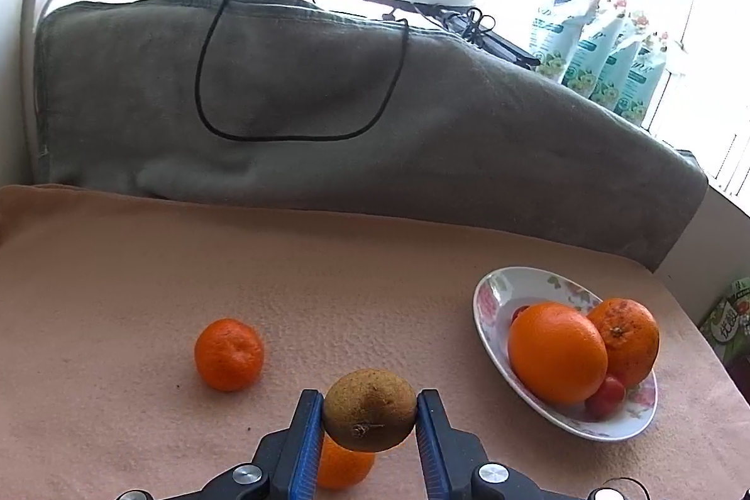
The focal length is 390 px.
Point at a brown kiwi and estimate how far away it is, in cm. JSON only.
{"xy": [369, 410], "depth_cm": 10.8}
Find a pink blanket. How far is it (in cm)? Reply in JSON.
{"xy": [51, 390], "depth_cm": 17.0}
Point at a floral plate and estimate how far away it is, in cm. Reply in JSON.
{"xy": [508, 288], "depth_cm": 32.0}
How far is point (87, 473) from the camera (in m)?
0.14
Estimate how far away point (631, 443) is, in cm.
23.7
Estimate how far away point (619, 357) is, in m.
0.25
